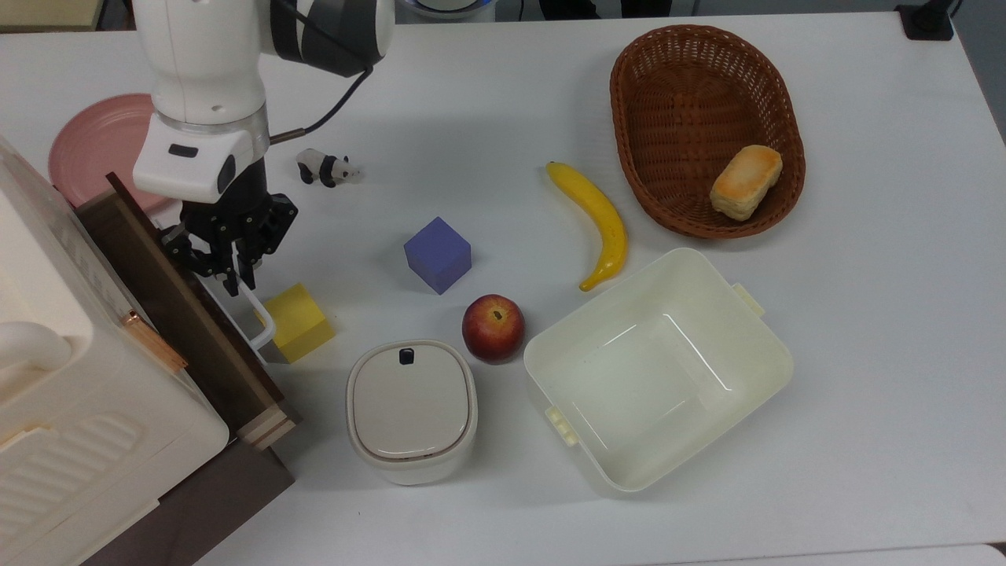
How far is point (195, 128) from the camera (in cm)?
54.8
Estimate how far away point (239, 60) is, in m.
0.525
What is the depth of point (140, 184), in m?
0.539
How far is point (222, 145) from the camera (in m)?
0.554
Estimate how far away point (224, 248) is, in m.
0.672
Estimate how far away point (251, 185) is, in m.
0.619
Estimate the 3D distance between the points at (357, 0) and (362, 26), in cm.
2.0
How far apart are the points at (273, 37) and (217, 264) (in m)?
0.237
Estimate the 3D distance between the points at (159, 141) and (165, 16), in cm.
10.3
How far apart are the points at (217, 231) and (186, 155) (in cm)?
11.7
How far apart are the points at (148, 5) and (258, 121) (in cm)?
12.0
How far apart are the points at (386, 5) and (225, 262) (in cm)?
29.7
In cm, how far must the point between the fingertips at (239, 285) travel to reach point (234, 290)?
1.7
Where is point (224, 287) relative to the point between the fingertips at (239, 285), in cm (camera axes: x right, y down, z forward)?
-0.7, 0.2, -2.2
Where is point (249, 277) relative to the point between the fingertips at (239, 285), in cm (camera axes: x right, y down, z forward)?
1.6, -0.9, -1.4
